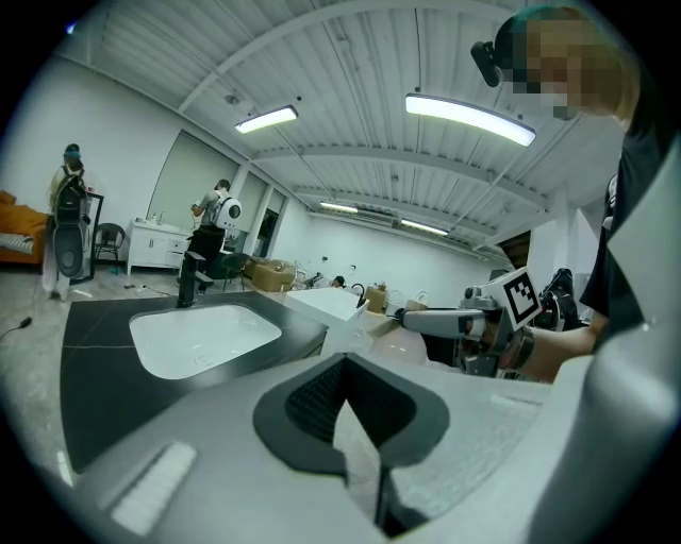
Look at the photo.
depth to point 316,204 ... 476 cm
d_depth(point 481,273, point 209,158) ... 168 cm
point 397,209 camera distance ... 356 cm
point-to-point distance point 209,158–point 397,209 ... 429 cm
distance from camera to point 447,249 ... 424 cm
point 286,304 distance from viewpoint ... 165 cm
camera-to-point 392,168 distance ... 247 cm
